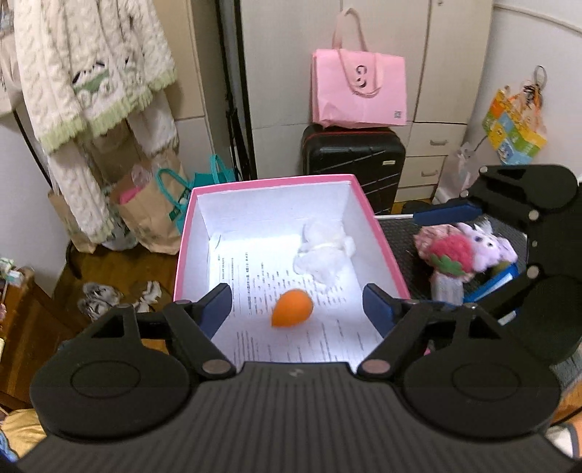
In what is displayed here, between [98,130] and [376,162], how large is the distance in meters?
0.86

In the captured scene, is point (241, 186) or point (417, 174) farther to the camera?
point (417, 174)

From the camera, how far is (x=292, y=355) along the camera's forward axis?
28.2cm

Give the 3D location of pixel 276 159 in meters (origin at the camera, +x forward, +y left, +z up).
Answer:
(1.085, 0.070, 0.264)

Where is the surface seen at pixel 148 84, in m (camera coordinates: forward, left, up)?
(0.715, 0.481, 0.461)

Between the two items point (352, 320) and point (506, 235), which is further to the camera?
point (506, 235)

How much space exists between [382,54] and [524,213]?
86.3 cm

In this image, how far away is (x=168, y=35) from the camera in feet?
2.38

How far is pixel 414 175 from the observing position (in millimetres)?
1265

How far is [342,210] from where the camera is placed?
1.210 feet

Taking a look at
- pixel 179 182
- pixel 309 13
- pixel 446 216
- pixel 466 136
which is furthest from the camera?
pixel 466 136

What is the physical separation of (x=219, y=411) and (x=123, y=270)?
1340 mm

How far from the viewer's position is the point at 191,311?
0.352 feet

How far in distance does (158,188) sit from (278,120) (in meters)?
0.50

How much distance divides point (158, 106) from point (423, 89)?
1050 millimetres

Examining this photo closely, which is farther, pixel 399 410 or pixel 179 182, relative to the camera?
pixel 179 182

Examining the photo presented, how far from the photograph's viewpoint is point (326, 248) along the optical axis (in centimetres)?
34.5

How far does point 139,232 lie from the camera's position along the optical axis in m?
0.91

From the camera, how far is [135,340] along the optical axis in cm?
6.6

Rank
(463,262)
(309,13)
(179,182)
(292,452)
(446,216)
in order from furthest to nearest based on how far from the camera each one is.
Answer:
(179,182), (309,13), (463,262), (446,216), (292,452)

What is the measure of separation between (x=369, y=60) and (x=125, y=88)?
76.0cm

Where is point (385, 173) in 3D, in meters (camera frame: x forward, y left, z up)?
(0.911, -0.321, 0.180)

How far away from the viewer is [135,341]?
0.215 ft
